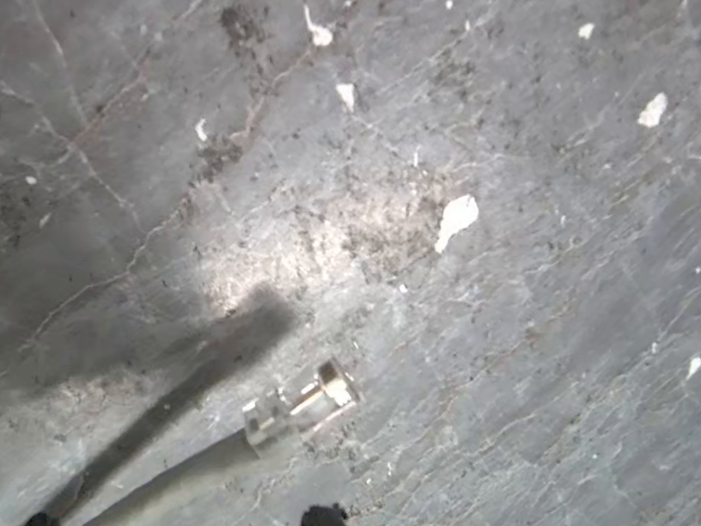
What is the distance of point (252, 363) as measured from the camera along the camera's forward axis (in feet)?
0.420

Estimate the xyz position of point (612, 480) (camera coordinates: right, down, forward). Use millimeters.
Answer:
(68, 55, 193)

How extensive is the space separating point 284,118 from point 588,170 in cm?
7.5

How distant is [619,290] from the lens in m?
0.169

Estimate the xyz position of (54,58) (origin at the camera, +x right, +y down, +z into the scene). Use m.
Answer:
(-0.051, -0.034, 0.089)

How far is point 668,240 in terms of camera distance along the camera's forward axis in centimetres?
17.1

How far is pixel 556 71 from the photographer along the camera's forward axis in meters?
0.139

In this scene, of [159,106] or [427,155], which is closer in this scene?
[159,106]

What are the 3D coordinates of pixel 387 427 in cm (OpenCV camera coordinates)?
(0.7, 3.7, 15.1)

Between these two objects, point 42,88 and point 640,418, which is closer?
point 42,88

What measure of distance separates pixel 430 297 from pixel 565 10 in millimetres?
63

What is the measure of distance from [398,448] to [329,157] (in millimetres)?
72

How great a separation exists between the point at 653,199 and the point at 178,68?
0.120 meters

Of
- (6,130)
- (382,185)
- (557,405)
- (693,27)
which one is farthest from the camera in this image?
(557,405)

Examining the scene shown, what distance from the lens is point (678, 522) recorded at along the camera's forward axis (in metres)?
0.212

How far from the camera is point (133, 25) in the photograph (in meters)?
0.094

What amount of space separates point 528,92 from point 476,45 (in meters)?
0.017

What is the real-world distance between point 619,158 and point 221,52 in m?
0.098

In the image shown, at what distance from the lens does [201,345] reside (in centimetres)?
12.0

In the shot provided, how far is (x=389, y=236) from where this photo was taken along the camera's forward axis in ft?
0.437

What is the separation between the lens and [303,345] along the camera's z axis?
0.132 meters

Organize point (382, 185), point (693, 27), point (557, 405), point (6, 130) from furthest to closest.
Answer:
point (557, 405)
point (693, 27)
point (382, 185)
point (6, 130)

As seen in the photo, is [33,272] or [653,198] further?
[653,198]
